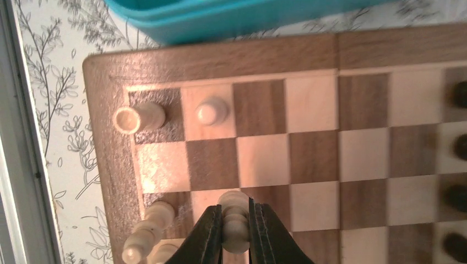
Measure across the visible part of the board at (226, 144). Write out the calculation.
Real size ≈ 21.0 cm
Endpoints: (95, 144), (452, 144)
Size in pixels = 452 − 95 = 357 px
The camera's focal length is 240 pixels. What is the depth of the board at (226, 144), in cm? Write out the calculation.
Depth = focal length × real size ÷ size in pixels = 240 × 21.0 ÷ 357 = 14.1 cm
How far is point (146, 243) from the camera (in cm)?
11.0
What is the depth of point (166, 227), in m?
0.136
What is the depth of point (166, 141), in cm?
13.9
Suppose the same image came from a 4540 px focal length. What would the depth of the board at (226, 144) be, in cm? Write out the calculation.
Depth = focal length × real size ÷ size in pixels = 4540 × 21.0 ÷ 357 = 267.1 cm
